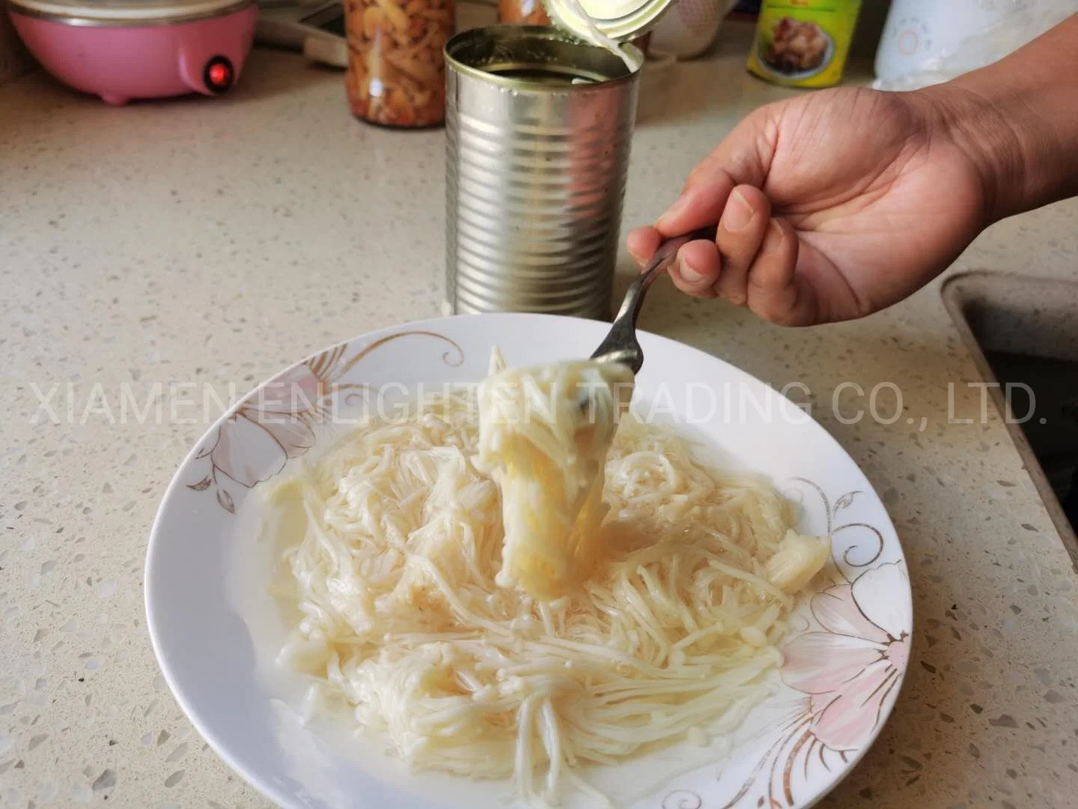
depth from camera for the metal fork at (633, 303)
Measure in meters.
About 0.424 meters
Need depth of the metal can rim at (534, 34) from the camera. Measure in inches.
About 18.3 inches
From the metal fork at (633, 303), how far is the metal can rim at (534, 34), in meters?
About 0.120 meters
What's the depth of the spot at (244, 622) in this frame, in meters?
About 0.362 meters
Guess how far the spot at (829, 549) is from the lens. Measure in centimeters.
About 38.6 centimeters
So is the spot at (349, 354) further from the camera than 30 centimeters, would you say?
Yes
